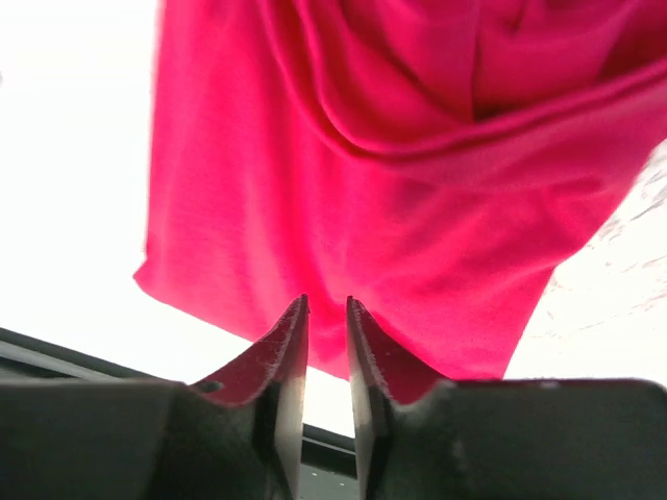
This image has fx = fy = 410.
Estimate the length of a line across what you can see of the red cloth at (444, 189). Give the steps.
Physical size ≈ 20.2 cm
Endpoints: (150, 189), (628, 189)
Apparent size = 628 − 150 = 478 px
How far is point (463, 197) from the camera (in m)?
0.162
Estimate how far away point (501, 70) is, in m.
0.131
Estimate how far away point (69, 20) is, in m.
0.174
